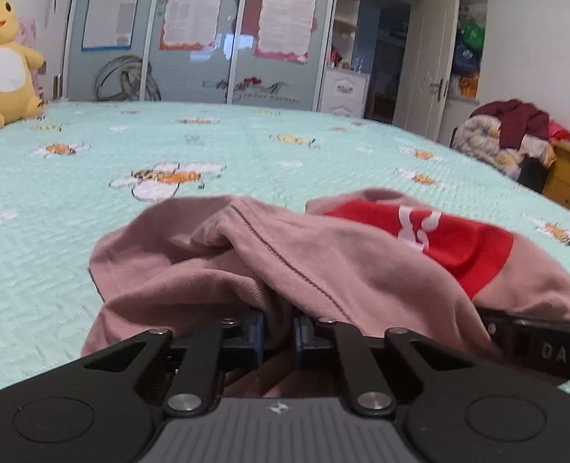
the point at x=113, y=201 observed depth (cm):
35.5
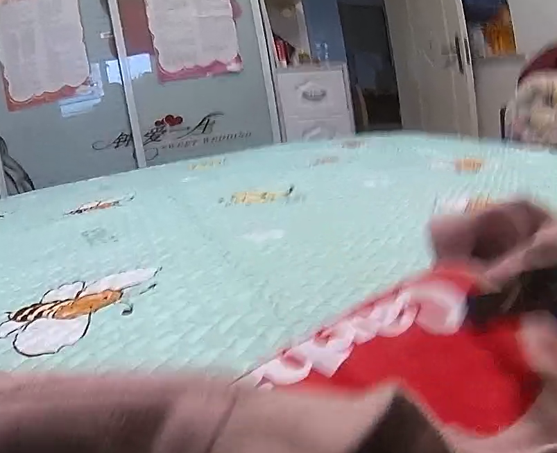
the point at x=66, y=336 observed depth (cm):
35.2
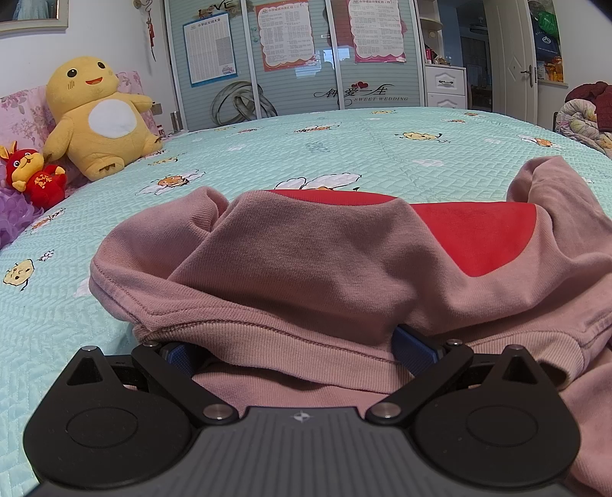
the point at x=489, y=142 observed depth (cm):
55.1
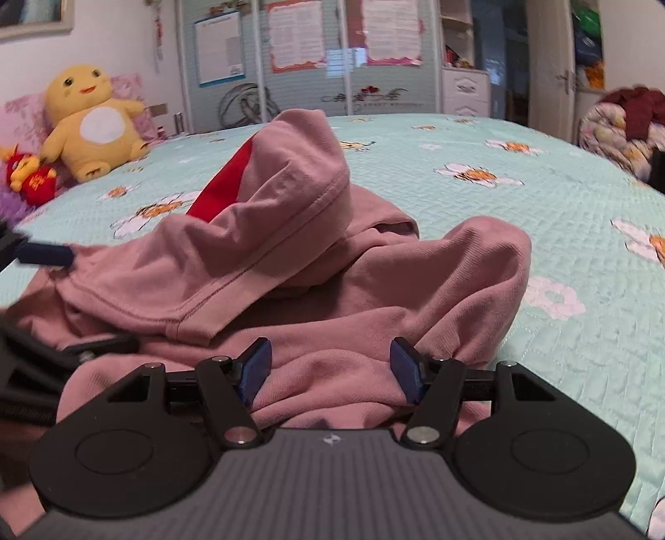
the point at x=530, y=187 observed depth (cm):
40.2
